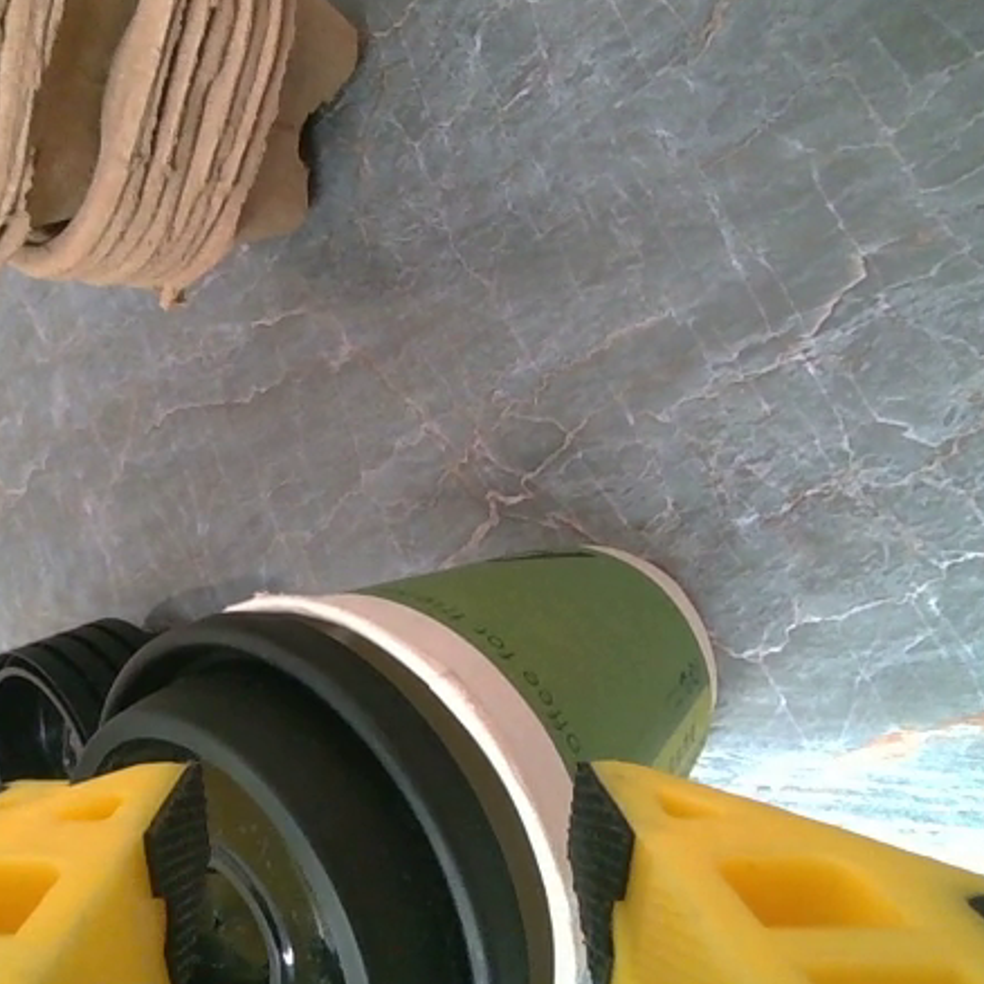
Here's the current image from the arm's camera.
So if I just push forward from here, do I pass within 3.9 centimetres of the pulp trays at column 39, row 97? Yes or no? No
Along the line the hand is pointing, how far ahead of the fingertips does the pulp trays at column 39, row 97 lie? That'd be 12.1 centimetres.
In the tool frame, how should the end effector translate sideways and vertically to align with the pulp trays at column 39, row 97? The gripper should go 6.9 centimetres left and 6.3 centimetres up.
